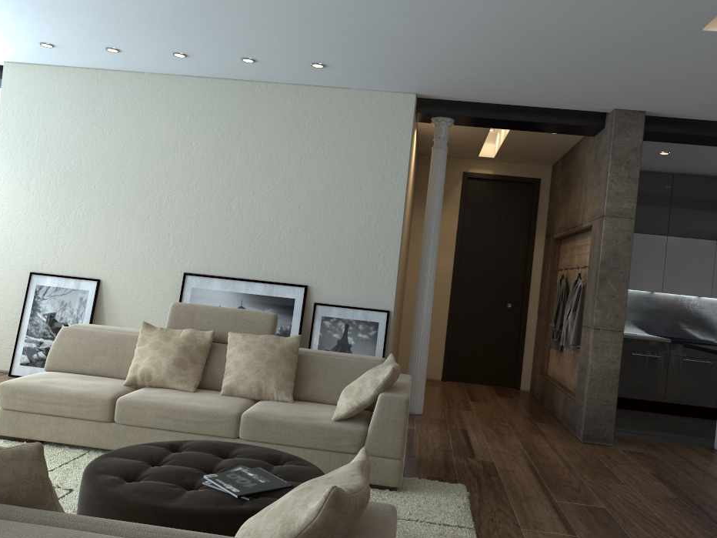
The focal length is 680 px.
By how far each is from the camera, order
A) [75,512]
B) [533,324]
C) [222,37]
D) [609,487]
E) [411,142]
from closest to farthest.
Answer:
[75,512]
[609,487]
[222,37]
[411,142]
[533,324]

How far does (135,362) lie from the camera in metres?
4.59

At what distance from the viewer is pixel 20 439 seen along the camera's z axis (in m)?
4.27

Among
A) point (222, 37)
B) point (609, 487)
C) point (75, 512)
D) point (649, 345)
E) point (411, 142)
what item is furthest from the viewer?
point (649, 345)

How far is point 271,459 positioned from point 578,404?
155 inches

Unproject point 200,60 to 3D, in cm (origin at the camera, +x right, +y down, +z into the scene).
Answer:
(-138, -182, 595)

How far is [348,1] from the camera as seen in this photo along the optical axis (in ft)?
14.2

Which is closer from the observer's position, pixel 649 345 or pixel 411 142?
pixel 411 142

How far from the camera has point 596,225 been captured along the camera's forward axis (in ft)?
20.7

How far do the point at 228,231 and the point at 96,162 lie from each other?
1.46 m

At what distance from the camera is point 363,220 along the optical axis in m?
6.29

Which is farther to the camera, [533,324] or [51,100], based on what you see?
[533,324]

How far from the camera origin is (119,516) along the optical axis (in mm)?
2518

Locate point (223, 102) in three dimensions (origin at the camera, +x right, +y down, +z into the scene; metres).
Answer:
(-1.27, -1.57, 6.44)

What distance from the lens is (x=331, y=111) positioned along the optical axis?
634 centimetres

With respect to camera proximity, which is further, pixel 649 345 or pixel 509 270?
pixel 509 270

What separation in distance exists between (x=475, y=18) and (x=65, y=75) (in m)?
4.20

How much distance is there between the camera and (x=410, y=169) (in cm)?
675

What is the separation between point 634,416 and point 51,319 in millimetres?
6363

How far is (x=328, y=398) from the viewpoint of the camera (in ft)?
15.0

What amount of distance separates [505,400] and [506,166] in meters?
3.11

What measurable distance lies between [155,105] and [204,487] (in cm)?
466

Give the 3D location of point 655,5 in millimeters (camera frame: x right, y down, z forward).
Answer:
(1710, -1522, 3933)
